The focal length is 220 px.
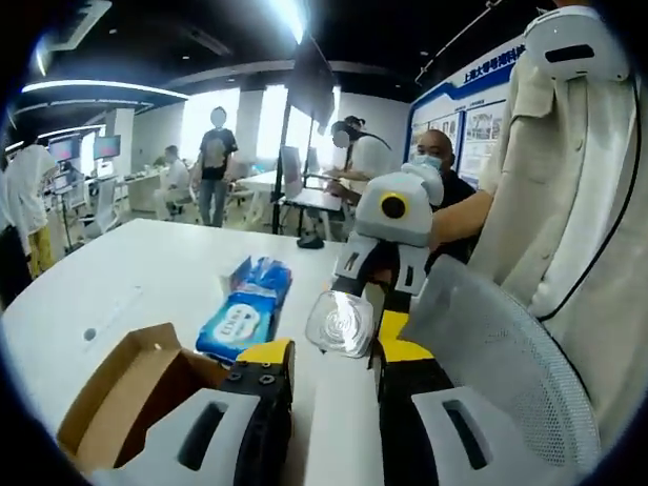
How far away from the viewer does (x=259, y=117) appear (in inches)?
167.73

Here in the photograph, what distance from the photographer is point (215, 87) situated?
376.3 cm

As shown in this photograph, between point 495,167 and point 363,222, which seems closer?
point 363,222

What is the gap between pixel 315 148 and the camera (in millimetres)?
2005

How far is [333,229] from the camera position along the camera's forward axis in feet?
8.46

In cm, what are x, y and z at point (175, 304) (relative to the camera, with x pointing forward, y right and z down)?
(41.8, -34.9, 14.2)

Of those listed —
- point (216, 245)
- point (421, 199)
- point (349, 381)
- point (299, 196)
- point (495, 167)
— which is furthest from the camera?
point (299, 196)

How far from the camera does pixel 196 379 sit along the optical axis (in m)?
0.24

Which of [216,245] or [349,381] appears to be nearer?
[349,381]

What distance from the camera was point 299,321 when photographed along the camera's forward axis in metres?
0.45

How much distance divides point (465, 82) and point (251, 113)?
14.032 feet

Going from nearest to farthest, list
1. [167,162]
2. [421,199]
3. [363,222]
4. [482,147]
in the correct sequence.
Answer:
[421,199] → [363,222] → [482,147] → [167,162]

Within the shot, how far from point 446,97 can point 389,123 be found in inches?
70.53

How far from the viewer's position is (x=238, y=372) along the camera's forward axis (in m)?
0.07

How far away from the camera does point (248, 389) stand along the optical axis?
6.2cm

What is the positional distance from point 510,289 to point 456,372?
0.462 feet

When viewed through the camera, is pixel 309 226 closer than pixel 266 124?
Yes

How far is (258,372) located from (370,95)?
4.93 m

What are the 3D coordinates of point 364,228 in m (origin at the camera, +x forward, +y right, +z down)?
(0.222, 0.041, -0.014)

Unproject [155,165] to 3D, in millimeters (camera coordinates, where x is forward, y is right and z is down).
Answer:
(3244, -3363, -1505)

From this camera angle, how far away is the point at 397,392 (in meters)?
0.06

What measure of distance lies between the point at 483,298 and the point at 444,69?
3.56 metres
